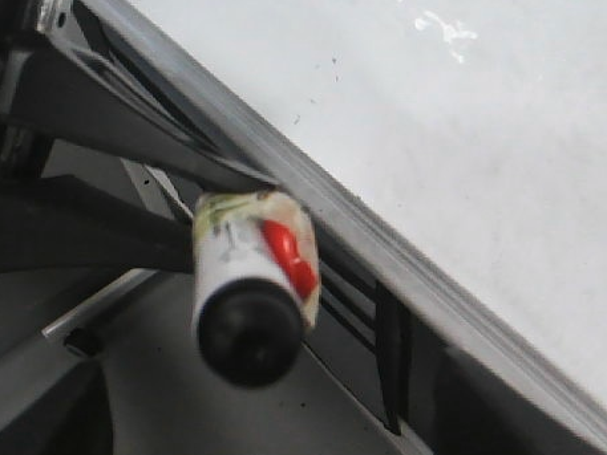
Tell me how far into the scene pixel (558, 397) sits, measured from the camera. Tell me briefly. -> From the viewpoint of this photo, pixel (558, 397) is 21.9 cm away.
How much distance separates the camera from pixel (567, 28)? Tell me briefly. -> From the viewpoint of this photo, pixel (567, 28) is 21.6 cm away.
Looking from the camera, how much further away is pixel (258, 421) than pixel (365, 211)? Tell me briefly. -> With pixel (365, 211) set to zero depth, pixel (258, 421) sits at 85.3 cm.
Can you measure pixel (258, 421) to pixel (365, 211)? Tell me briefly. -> A straight line from pixel (258, 421) to pixel (365, 211) would be 92.5 cm long.
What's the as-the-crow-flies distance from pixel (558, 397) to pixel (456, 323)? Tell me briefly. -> Pixel (558, 397) and pixel (456, 323) are 4.1 cm apart.
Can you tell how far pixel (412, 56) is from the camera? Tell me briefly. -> Pixel (412, 56) sits 25.3 cm from the camera.
